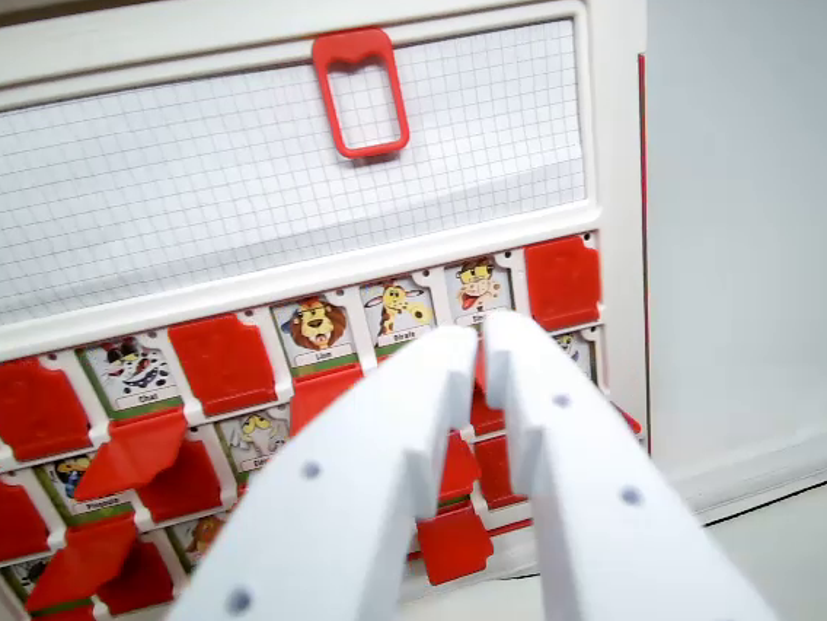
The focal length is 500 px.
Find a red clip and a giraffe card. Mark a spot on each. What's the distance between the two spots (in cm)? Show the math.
Red clip: pixel (360, 92), depth ≈ 15.5 cm
Giraffe card: pixel (399, 309), depth ≈ 18.8 cm
Difference in the image plane ≈ 7.0 cm
Depth difference = 18.8 - 15.5 = 3.3 cm
Distance = √(difference in the image plane² + depth difference²) = √(7.0² + 3.3²) = 7.7 cm
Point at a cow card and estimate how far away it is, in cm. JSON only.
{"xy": [478, 289], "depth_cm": 19.2}
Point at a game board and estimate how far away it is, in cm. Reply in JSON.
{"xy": [620, 121], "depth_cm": 17.2}
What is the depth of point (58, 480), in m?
0.183
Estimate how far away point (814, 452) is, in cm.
25.4
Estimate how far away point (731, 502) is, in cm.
24.5
